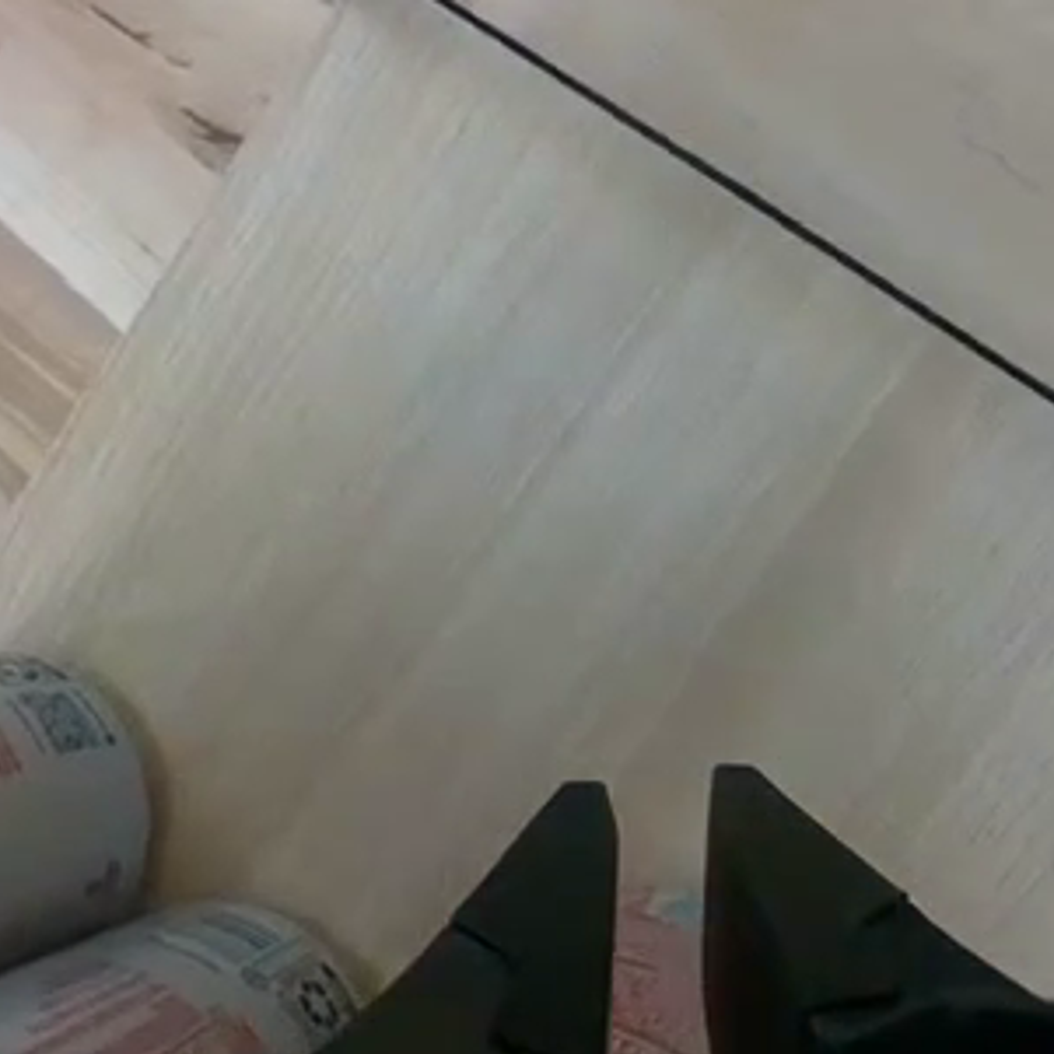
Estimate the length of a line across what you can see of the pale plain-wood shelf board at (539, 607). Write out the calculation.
Actual span ≈ 19.6 cm
Opposite edges: (127, 337), (1003, 911)
Span in the image = √((1003 − 127)² + (911 − 337)²) = 1047 px
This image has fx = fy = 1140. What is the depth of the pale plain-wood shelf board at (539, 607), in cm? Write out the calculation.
Depth = focal length × actual span ÷ span in the image = 1140 × 19.6 ÷ 1047 = 21.3 cm
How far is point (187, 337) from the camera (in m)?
0.226
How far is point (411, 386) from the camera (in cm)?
21.4
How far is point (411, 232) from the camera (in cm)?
21.4
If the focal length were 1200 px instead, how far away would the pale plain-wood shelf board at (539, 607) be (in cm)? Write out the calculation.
Depth = focal length × actual span ÷ span in the image = 1200 × 19.6 ÷ 1047 = 22.5 cm
